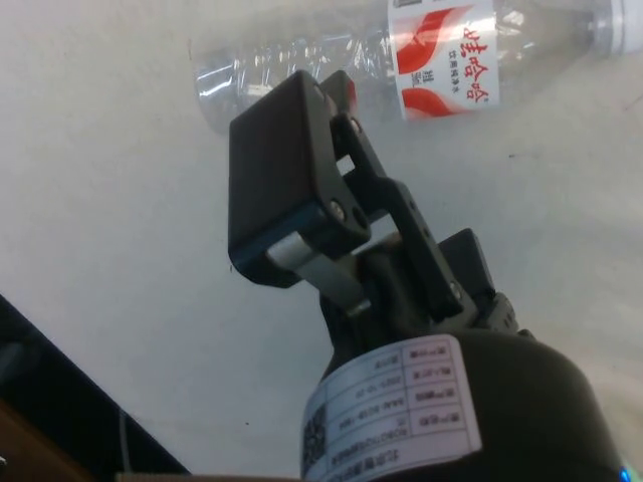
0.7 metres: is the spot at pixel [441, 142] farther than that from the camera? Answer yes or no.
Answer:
no
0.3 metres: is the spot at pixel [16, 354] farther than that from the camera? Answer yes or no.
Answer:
yes
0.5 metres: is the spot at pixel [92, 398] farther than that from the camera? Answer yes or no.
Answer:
yes
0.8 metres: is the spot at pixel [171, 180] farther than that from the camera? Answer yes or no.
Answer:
no
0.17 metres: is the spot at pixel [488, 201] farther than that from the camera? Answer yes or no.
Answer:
yes
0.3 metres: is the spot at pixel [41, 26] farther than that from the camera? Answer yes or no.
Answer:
yes
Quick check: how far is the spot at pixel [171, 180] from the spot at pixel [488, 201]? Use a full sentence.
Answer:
Measured point to point, the spot at pixel [171, 180] and the spot at pixel [488, 201] are 0.223 metres apart.
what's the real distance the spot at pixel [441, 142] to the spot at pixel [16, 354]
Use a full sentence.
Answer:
The spot at pixel [441, 142] and the spot at pixel [16, 354] are 0.521 metres apart.
